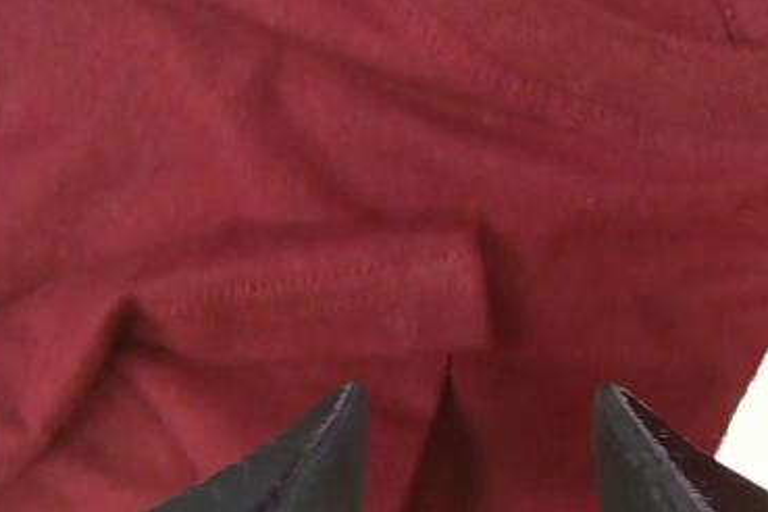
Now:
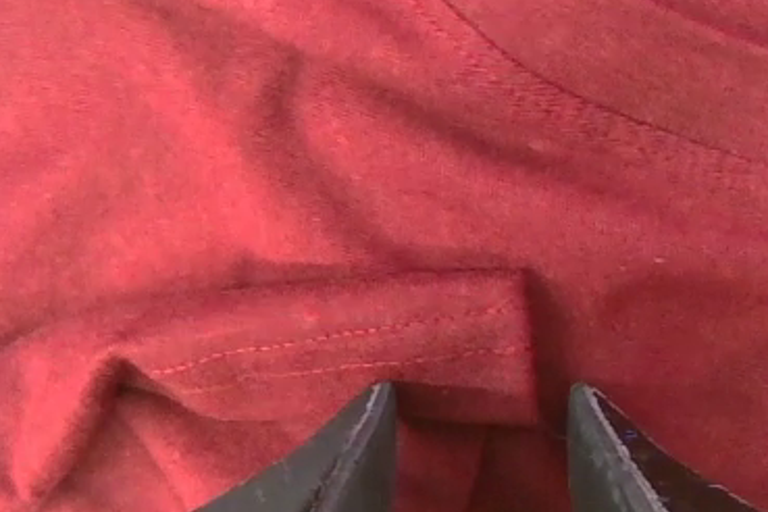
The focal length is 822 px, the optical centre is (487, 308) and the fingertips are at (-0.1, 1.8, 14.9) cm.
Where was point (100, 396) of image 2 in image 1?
[102, 346]
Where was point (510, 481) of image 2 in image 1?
[471, 406]
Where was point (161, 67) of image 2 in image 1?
[162, 54]
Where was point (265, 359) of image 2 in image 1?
[257, 302]
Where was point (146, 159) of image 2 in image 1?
[146, 135]
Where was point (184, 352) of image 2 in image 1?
[180, 303]
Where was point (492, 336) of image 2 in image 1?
[453, 276]
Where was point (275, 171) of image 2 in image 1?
[264, 143]
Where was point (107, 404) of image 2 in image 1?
[107, 354]
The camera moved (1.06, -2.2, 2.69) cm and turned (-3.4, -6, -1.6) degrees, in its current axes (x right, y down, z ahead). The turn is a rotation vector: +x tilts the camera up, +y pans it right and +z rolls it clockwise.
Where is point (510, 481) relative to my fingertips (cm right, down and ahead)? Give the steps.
Same point in image 1: (471, 406)
Lens distortion: small
Without the rotation = (471, 406) rotated by (3.4, 6, 1.6) degrees = (555, 358)
Disparity in y = 358 - 481 = -123 px
Pixels from centre = 358 - 308 = 50 px
Depth = (focal length * move down - pixels from centre * move ahead) / disparity = (822 * (-2.2) - 50 * 2.69) / (-123) = (-1808.4 - 134.5) / (-123) = -1942.9 / (-123) = 15.8 cm
Right of the camera = (x - centre x) * depth / focal length = (510 - 487) * 15.8 / 822 = 0.4 cm
Down from the camera = (y - centre y) * depth / focal length = (481 - 308) * 15.8 / 822 = 3.3 cm
From the fingertips = (right, down, depth) - fingertips = (0.4, 3.3, 15.8) - (-0.1, 1.8, 14.9) = (0.5, 1.5, 0.9) cm
Would the fingertips close on that exact spot? maybe
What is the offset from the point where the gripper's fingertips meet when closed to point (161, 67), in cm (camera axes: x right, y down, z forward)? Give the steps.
Same point in image 1: (162, 54)
Lens distortion: small
Without the rotation = (162, 54) rotated by (3.4, 6, 1.6) degrees = (260, 2)
Disparity in x = 260 - 161 = 99 px
Pixels from centre = 260 - 487 = -227 px
Depth = (focal length * move right - pixels from centre * move ahead) / disparity = (822 * 1.06 - (-227) * 2.69) / 99 = (871.32 - (-610.63)) / 99 = 1481.95 / 99 = 15.0 cm
Right of the camera = (x - centre x) * depth / focal length = (161 - 487) * 15.0 / 822 = -5.9 cm
Down from the camera = (y - centre y) * depth / focal length = (67 - 308) * 15.0 / 822 = -4.4 cm
From the fingertips = (right, down, depth) - fingertips = (-5.9, -4.4, 15.0) - (-0.1, 1.8, 14.9) = (-5.8, -6.2, 0.1) cm
Would the fingertips close on that exact spot? no
